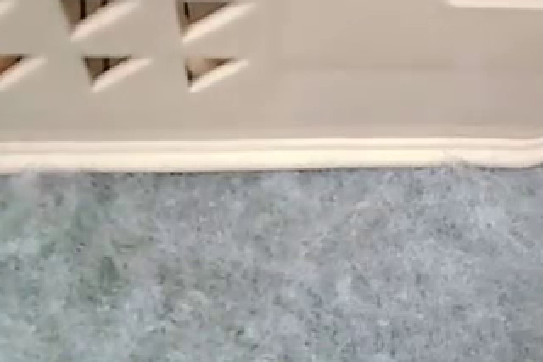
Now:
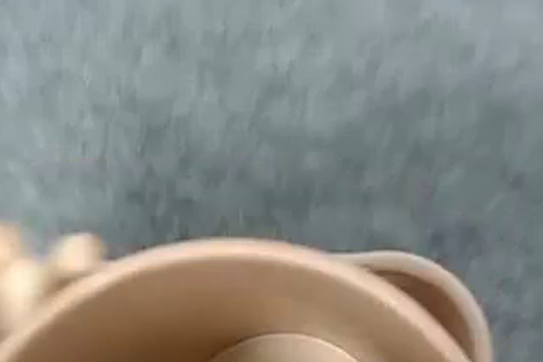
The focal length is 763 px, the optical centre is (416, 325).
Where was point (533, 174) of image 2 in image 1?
out of view
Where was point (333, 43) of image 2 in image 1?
out of view
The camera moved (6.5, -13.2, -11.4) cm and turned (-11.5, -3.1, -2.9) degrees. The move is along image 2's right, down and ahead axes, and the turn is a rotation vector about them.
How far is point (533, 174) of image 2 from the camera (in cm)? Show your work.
Same point in image 1: out of view, so can't triangulate
Depth by eye: about 28.9 cm
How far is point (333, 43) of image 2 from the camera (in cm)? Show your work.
Same point in image 1: out of view, so can't triangulate
Depth by eye: about 27.9 cm
